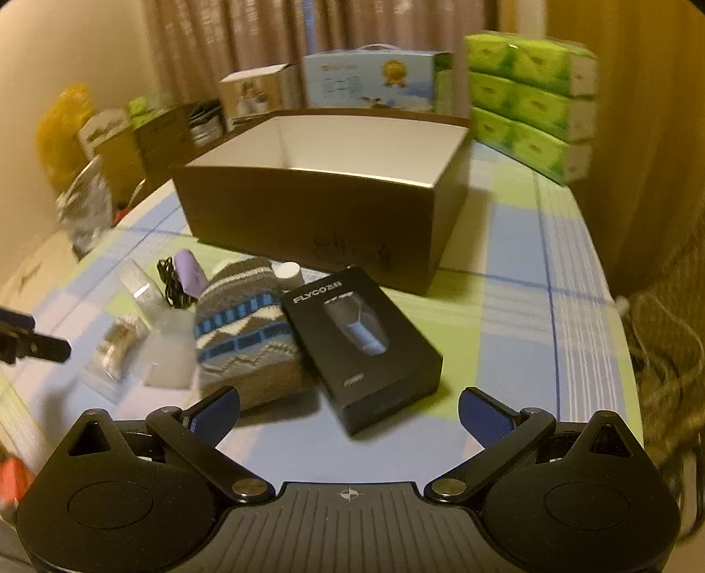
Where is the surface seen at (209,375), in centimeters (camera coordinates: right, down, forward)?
(-11.3, 6.9, 24.3)

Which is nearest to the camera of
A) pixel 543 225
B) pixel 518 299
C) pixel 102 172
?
pixel 518 299

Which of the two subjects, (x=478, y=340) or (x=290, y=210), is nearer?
(x=478, y=340)

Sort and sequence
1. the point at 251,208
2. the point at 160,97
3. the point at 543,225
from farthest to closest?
the point at 160,97, the point at 543,225, the point at 251,208

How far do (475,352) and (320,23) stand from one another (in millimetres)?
1498

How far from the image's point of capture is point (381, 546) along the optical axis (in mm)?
40

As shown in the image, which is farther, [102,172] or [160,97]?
[160,97]

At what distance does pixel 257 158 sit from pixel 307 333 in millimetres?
396

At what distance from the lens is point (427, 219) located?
273 millimetres

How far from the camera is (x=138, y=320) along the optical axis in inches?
12.07

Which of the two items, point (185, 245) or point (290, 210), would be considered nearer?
point (290, 210)

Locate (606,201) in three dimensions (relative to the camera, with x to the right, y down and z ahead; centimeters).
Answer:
(60.6, -21.3, 62.6)

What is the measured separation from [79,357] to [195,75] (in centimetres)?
179.4

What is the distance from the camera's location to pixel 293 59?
4.270 feet

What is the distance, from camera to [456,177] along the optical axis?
0.34 m

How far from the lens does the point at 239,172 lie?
32.9cm

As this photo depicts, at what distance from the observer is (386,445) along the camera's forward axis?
22.1cm

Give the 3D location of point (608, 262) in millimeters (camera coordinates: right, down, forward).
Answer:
(687, -77, 717)

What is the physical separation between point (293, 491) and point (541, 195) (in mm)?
561

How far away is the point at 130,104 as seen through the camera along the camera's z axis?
1.15 m

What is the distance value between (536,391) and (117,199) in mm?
1495

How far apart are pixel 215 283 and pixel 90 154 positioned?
4.556 ft

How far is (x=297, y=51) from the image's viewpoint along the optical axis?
126.6cm
